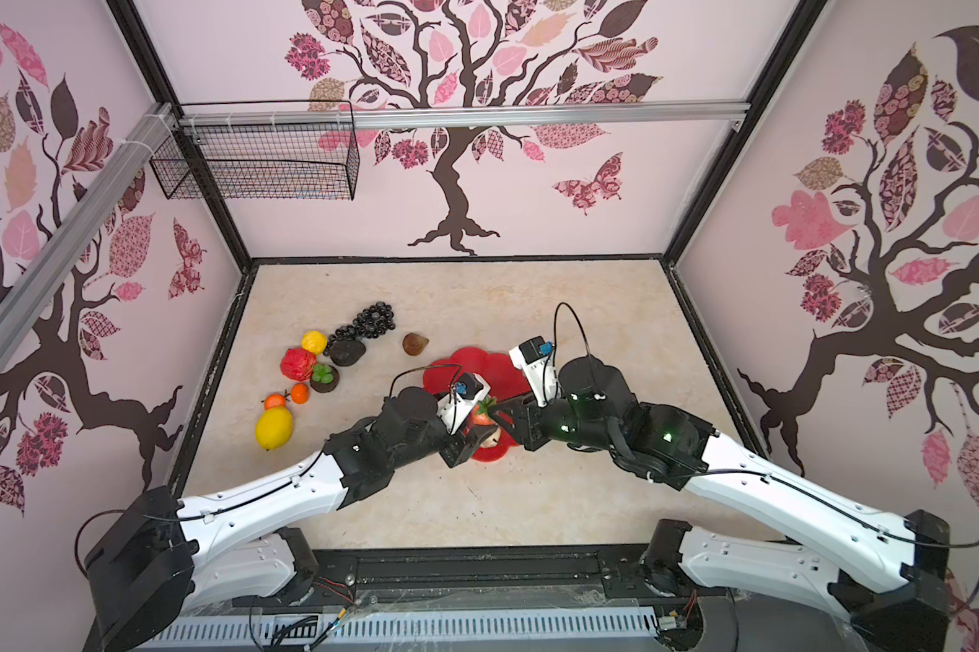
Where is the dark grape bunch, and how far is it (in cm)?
(377, 320), 105.8 cm
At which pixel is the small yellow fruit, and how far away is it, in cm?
(315, 341), 101.1 cm
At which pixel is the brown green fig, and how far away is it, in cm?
(412, 343), 101.6 cm
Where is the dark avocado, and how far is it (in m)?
(345, 353), 0.985 m
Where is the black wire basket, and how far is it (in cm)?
(200, 163), 100.2 cm
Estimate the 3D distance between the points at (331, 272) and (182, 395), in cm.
46.0
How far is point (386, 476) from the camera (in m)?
0.59
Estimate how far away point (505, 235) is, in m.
1.24
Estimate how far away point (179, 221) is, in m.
0.97
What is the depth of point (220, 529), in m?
0.45
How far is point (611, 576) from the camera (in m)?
0.75
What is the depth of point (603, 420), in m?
0.52
